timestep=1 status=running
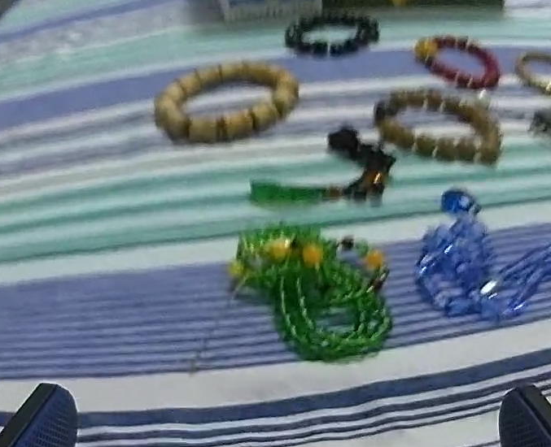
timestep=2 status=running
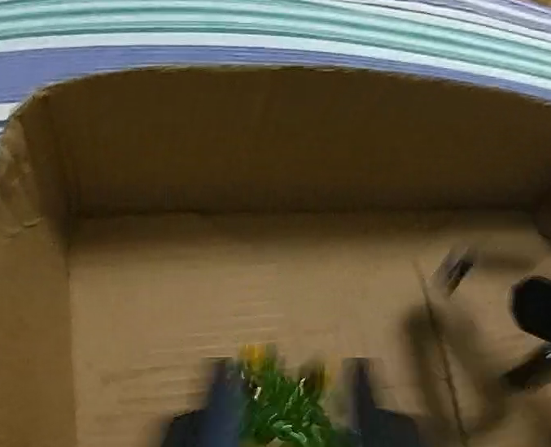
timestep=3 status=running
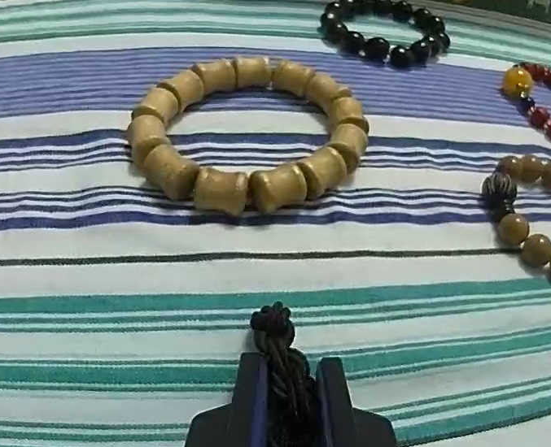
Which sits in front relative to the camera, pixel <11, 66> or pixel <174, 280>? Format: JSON {"answer": "pixel <174, 280>"}
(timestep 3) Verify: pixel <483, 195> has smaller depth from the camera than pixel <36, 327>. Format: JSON {"answer": false}
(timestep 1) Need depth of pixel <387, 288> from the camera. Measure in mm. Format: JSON {"answer_mm": 195}
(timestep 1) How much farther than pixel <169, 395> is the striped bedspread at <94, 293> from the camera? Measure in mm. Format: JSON {"answer_mm": 37}
